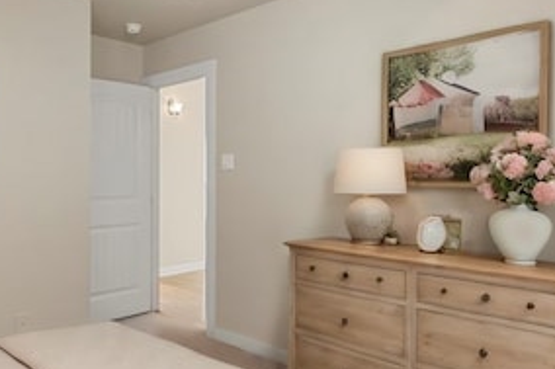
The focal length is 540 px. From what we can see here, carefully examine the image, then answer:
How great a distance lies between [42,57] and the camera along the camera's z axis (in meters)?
3.27

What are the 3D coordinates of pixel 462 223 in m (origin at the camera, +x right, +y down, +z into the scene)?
(0.91, 0.20, 2.93)

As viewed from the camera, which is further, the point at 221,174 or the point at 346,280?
the point at 221,174

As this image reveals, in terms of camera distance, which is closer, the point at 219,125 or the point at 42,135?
the point at 42,135

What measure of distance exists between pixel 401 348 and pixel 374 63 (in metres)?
1.61

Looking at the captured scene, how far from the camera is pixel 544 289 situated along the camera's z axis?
2.20 m

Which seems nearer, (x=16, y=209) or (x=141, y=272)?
(x=16, y=209)

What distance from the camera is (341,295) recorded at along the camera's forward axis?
9.16 feet

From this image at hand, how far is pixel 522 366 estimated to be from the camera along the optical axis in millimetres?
2244

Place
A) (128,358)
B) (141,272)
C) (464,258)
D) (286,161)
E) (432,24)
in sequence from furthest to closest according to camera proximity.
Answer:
1. (141,272)
2. (286,161)
3. (432,24)
4. (464,258)
5. (128,358)

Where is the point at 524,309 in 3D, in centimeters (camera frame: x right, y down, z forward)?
(92, 48, 224)

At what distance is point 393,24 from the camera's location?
318 cm

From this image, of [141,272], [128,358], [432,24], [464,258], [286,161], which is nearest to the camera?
[128,358]

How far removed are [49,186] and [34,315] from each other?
2.75 feet

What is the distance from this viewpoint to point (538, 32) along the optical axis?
2.67 metres

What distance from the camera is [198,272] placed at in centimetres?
690

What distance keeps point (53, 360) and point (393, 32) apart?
2483 mm

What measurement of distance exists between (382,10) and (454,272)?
161 centimetres

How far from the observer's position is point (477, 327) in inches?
92.7

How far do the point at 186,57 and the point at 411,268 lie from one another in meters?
2.69

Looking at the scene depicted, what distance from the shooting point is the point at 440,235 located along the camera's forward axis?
2.74 metres

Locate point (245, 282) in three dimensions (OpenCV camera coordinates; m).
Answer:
(-0.26, 0.72, 3.96)

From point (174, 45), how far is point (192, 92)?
7.94ft
